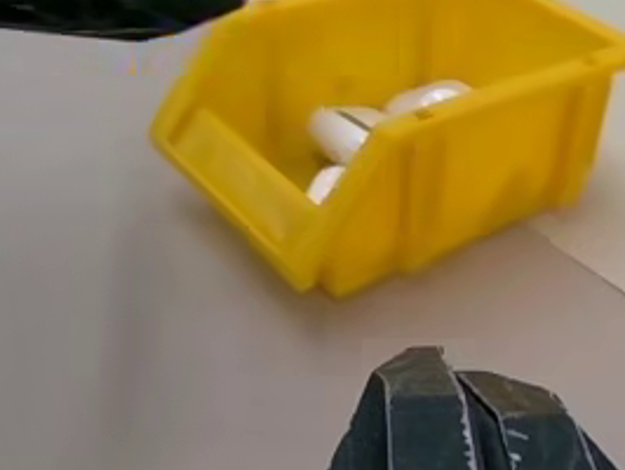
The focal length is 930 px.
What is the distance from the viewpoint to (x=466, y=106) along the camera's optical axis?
323 mm

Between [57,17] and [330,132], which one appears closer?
[57,17]

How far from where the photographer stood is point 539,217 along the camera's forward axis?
0.408 meters

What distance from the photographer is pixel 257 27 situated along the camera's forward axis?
1.209 feet

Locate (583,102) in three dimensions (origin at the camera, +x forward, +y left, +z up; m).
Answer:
(0.363, -0.107, 0.052)

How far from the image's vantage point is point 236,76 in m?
0.372

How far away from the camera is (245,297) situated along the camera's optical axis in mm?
365

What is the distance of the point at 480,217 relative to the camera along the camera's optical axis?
1.232 ft

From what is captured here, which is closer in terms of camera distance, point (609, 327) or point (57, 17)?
point (57, 17)

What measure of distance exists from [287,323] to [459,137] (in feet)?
0.309

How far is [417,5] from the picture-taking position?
0.417 metres

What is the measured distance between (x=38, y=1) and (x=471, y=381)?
0.214 meters

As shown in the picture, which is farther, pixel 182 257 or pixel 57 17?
pixel 182 257

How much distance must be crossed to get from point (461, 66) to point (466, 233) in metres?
0.102

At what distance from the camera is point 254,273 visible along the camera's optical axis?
0.376 metres

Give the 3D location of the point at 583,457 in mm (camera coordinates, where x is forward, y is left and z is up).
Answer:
(69, -21, -17)

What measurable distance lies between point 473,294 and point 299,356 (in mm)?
78

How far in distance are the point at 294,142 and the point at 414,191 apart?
0.092 m

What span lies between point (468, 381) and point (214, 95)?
298 mm

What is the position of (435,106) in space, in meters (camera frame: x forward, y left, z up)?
(0.322, -0.043, 0.043)

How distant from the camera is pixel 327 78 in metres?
0.404
